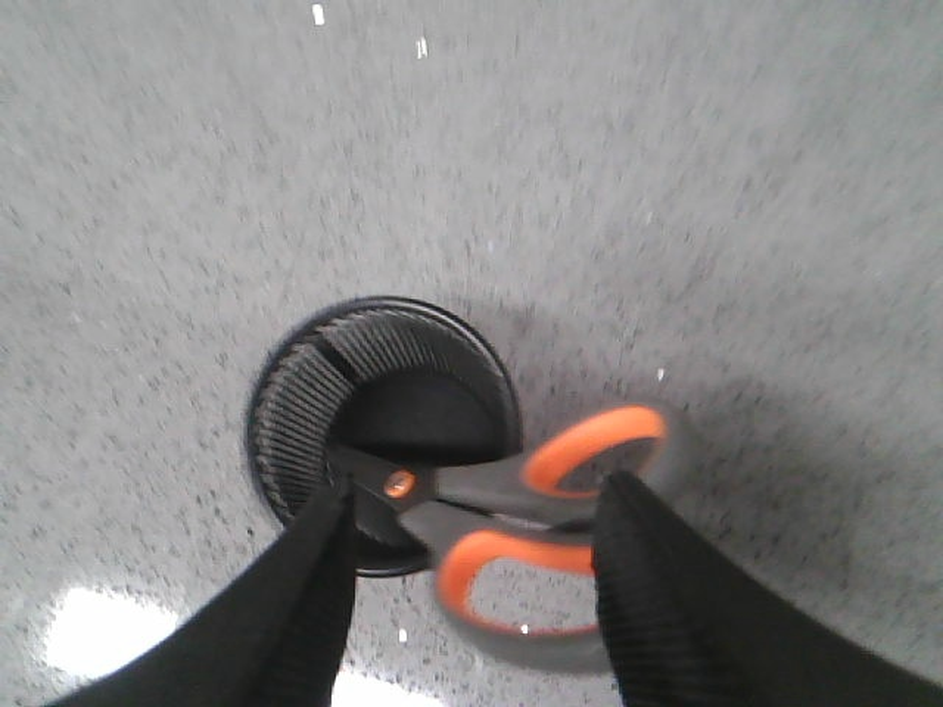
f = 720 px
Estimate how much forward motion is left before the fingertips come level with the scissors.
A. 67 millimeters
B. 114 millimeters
A
